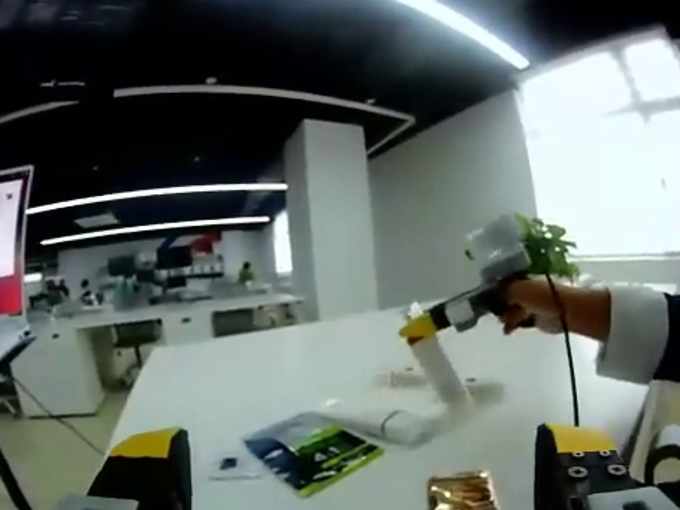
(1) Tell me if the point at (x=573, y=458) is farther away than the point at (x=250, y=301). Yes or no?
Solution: no
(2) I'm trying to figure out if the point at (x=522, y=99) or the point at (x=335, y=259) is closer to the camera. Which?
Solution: point at (x=522, y=99)
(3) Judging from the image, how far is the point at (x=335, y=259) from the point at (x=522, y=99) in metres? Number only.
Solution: 2.43
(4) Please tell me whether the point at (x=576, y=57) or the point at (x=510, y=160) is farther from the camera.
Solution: point at (x=510, y=160)
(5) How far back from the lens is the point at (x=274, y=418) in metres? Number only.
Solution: 0.43
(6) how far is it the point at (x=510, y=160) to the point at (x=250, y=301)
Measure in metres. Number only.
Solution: 2.74
